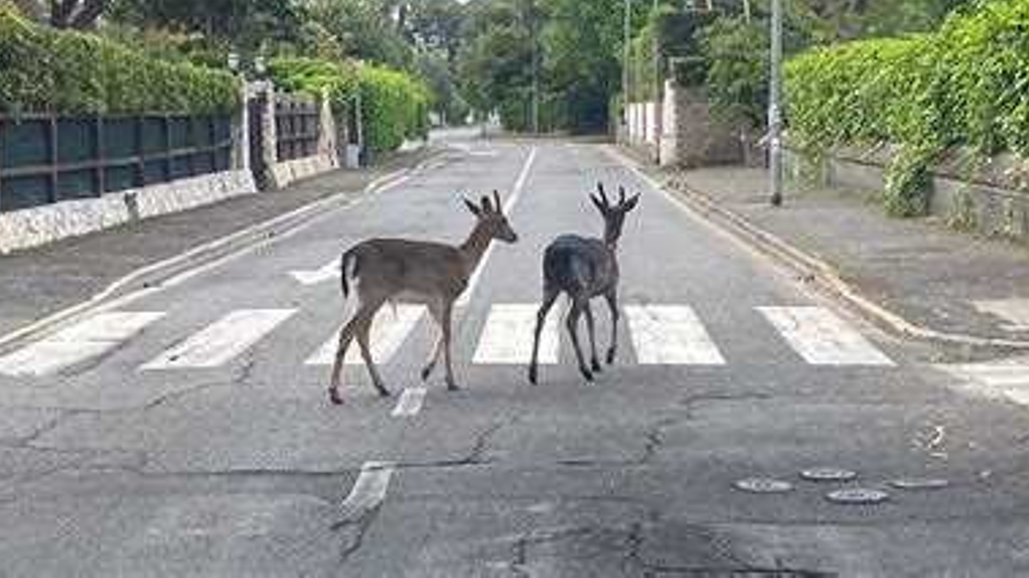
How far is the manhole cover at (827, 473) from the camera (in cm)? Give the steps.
Opposite edges: (799, 474), (856, 474)
True size: about 29.9 cm
Size in pixels = 856 - 799 = 57 px
Focal length: about 1640 px
Depth = focal length * true size / size in pixels = 1640 * 29.9 / 57 = 860.3 cm
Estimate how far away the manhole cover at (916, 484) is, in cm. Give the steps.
Opposite edges: (889, 483), (949, 483)
True size: about 30.3 cm
Size in pixels = 949 - 889 = 60 px
Depth = focal length * true size / size in pixels = 1640 * 30.3 / 60 = 828.2 cm
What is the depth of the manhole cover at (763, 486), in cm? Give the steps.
Opposite edges: (733, 484), (793, 487)
True size: about 31.1 cm
Size in pixels = sqrt((793 - 733)^2 + (487 - 484)^2) = 60 px
Depth = focal length * true size / size in pixels = 1640 * 31.1 / 60 = 850.1 cm
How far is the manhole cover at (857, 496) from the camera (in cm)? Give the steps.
Opposite edges: (826, 496), (888, 496)
True size: about 30.8 cm
Size in pixels = 888 - 826 = 62 px
Depth = focal length * true size / size in pixels = 1640 * 30.8 / 62 = 814.7 cm
